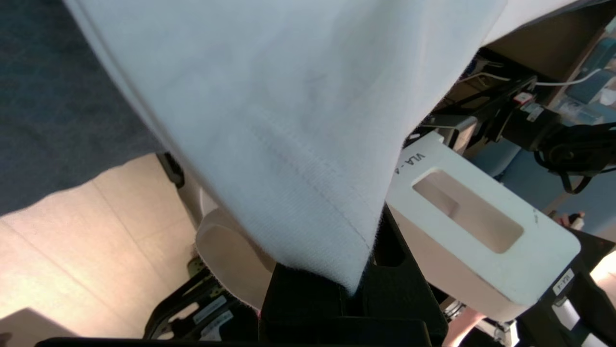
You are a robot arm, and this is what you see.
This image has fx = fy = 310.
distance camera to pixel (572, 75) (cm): 108.2
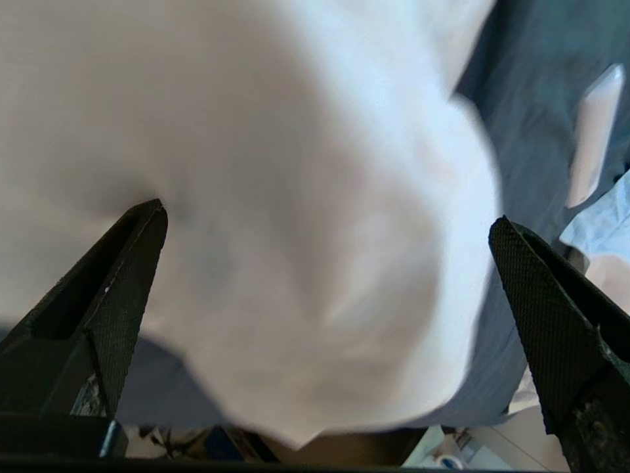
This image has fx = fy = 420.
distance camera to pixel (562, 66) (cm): 33.4
